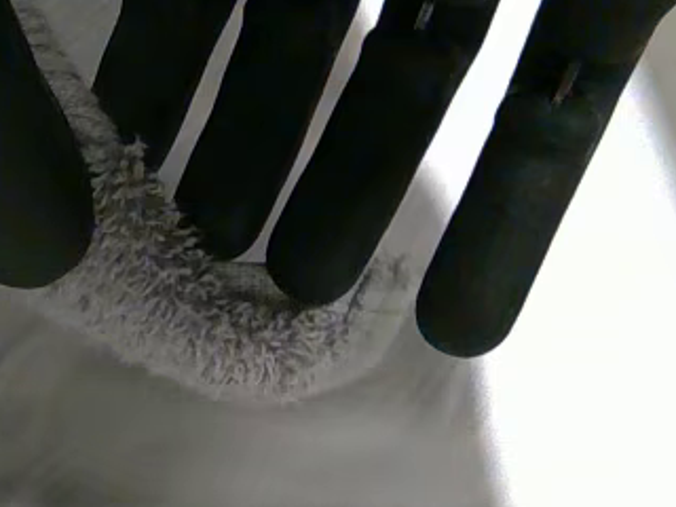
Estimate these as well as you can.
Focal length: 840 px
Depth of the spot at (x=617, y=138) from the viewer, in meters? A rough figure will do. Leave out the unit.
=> 0.56
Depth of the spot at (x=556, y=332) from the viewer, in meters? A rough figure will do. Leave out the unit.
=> 0.44
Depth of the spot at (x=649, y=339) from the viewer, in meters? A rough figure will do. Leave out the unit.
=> 0.51
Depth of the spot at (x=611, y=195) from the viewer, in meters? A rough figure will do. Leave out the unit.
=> 0.53
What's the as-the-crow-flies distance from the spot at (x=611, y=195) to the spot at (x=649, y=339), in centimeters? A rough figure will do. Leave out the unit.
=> 9
